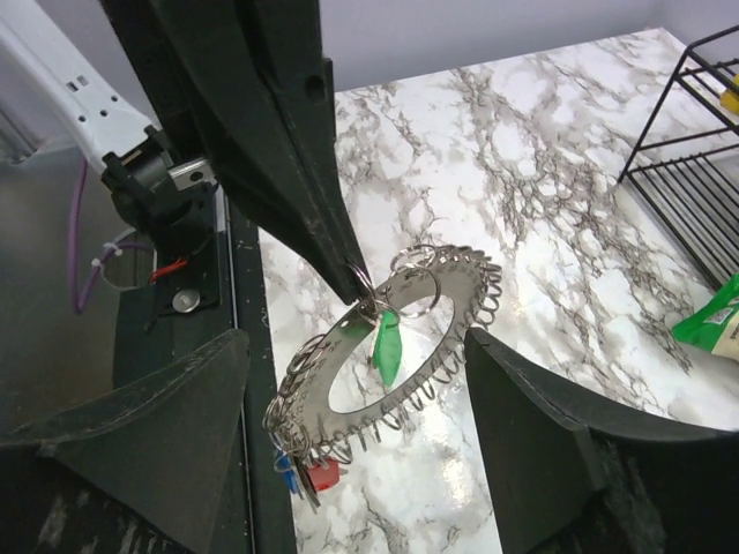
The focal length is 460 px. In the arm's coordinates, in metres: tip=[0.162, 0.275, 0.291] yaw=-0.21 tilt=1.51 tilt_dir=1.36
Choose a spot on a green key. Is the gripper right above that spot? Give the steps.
Green key: at (388, 346)
Where the gripper would land: (383, 502)
Error right in the image ≈ 0.010 m
Error up in the image ≈ 0.015 m
Image right, in the arm's axes = (cos(yaw), sin(yaw)) = (cos(-0.21), sin(-0.21)) = (0.978, -0.208)
Image up, in the arm's axes = (-sin(yaw), cos(yaw)) = (0.208, 0.978)
Move = error right · image right + error up · image up = 0.010 · (0.978, -0.208) + 0.015 · (0.208, 0.978) = (0.013, 0.013) m
Target = tip + move = (0.162, 0.275) + (0.013, 0.013) = (0.175, 0.288) m
Length of the move = √(0.013² + 0.013²) = 0.018 m
Lined up (within 0.02 m)? 0.018 < 0.02, so yes
